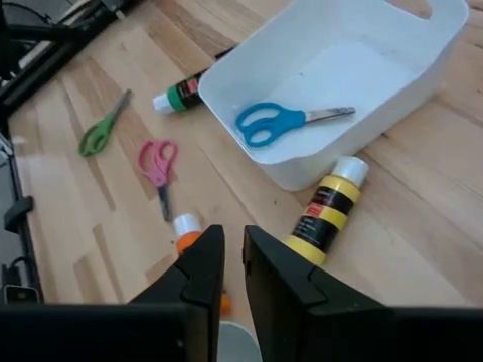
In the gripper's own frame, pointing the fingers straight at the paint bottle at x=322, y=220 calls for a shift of 87 mm to the right and 68 mm down.
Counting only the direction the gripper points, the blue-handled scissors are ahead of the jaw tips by 252 mm.
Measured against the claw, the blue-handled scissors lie right.
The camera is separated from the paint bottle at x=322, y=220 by 269 mm.
